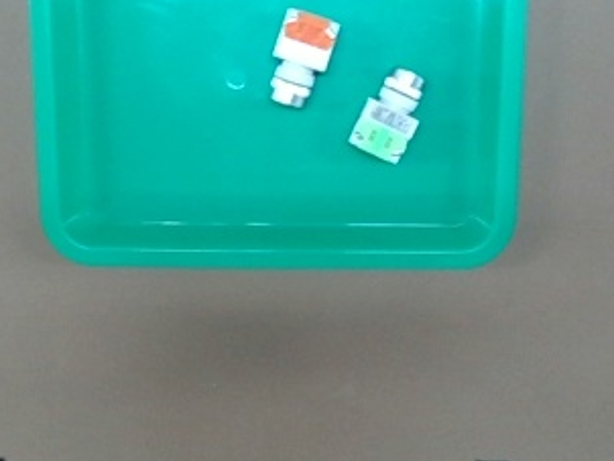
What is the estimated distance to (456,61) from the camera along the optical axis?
549 mm

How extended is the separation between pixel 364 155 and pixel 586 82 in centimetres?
16.5

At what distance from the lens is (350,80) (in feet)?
1.814

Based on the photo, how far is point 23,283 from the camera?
0.588 meters

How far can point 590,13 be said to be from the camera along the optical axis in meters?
0.543

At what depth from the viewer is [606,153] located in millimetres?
566

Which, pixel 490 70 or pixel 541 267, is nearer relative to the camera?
pixel 490 70

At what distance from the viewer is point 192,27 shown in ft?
1.785

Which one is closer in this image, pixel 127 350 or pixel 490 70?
pixel 490 70

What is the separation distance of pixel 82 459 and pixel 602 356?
1.333ft

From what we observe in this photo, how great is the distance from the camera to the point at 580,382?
0.605m

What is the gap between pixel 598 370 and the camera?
0.603m

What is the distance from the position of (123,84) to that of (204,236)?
12.3 centimetres

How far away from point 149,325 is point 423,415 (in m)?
0.219

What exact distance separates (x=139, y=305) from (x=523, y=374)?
29.3cm

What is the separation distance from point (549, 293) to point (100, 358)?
0.340 metres

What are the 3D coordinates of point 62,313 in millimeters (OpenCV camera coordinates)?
(-184, 62, 593)

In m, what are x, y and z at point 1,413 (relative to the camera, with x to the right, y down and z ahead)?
(-0.236, 0.141, 0.611)

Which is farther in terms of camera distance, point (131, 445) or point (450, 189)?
point (131, 445)

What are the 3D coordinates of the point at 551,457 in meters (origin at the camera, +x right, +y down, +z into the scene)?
(0.188, 0.174, 0.619)

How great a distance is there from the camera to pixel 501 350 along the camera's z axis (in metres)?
0.600
